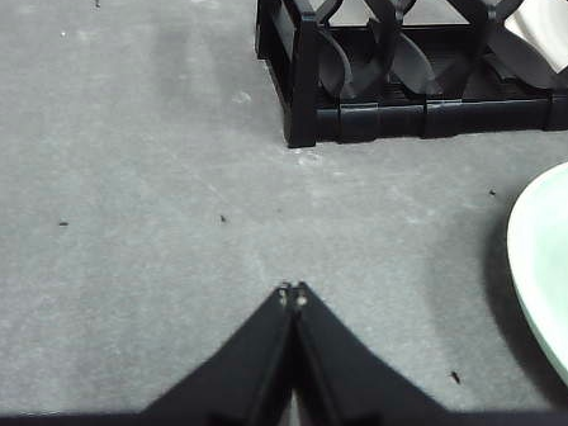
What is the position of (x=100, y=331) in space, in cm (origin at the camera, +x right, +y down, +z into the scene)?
(-7.1, 4.6, 22.7)

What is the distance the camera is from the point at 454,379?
223 millimetres

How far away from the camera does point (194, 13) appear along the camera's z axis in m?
0.438

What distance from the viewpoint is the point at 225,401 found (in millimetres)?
83

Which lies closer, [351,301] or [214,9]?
[351,301]

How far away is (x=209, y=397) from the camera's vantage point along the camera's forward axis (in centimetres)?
8.3

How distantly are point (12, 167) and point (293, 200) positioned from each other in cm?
14.2

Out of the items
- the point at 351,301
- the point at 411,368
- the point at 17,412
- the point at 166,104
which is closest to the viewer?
the point at 17,412

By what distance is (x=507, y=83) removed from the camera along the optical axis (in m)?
0.377

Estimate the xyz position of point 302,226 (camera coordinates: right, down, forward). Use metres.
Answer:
(0.009, 0.006, 0.278)

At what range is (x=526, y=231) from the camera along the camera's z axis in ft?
0.858

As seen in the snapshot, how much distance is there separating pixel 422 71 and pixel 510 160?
0.244ft

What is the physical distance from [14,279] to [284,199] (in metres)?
0.126

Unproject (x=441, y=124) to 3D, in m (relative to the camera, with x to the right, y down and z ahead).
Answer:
(0.093, -0.052, 0.337)

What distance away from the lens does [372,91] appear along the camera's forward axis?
0.333m

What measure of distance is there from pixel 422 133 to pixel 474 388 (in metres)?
0.163

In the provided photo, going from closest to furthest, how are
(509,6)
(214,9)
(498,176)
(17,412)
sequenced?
(17,412) < (498,176) < (509,6) < (214,9)

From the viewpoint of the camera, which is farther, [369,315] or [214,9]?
[214,9]

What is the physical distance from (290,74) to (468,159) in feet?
0.373

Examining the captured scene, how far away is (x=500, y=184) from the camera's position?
314 millimetres

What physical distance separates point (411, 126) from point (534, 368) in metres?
0.157

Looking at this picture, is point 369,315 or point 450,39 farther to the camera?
point 450,39

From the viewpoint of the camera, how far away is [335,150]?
32.6 cm
